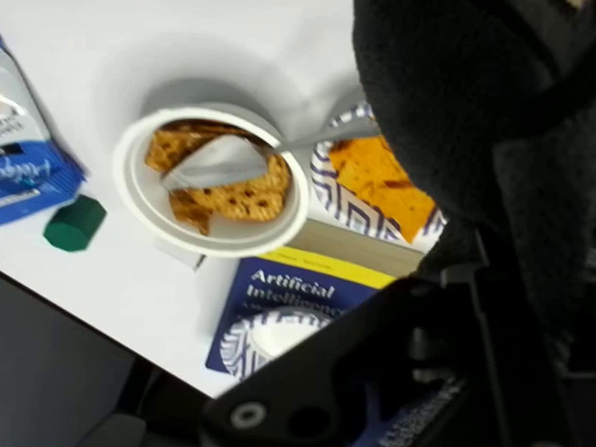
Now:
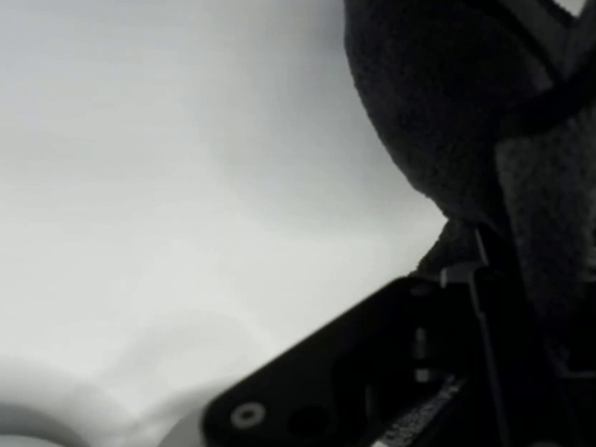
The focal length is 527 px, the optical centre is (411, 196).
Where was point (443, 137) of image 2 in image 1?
moved
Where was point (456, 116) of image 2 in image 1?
moved
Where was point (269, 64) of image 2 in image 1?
out of view
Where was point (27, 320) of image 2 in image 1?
[234, 3]
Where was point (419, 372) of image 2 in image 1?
on the gripper
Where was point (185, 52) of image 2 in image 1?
out of view
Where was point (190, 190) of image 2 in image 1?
out of view
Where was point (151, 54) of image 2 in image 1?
out of view
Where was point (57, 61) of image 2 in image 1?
out of view
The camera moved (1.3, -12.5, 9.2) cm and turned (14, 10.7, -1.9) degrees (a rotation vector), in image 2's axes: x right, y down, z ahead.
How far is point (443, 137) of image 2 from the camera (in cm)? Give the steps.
Same point in image 1: it moved, so can't triangulate
Depth ≈ 13.0 cm
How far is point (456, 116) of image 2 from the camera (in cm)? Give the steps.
Same point in image 1: it moved, so can't triangulate
Depth ≈ 12.7 cm
